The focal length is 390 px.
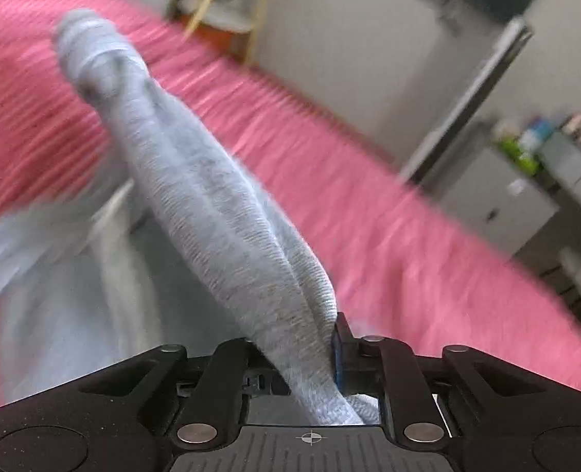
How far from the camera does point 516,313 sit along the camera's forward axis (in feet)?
1.641

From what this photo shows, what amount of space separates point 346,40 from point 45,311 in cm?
180.0

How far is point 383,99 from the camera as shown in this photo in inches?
67.78

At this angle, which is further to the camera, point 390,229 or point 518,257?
point 518,257

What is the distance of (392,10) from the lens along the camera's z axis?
1.517 meters

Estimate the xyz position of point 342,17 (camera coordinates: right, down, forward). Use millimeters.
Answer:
(233, -1031, 1608)

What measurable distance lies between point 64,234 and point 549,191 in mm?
1614

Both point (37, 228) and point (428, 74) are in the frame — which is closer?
point (37, 228)

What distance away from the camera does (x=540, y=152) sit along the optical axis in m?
1.388

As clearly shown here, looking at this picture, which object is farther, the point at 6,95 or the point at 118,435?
the point at 6,95

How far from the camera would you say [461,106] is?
138.4 cm

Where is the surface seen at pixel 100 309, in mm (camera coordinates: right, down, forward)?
(-115, 44, 211)

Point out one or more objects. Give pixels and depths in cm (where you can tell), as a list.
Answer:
- grey sweatpants (227, 208)
- pink ribbed bedspread (412, 208): 55.5 cm

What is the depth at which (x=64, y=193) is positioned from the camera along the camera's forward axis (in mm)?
272

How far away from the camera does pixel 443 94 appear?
160.1 cm

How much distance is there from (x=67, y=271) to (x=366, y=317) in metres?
0.256

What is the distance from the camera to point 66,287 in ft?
0.683

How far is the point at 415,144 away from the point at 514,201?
0.601 m
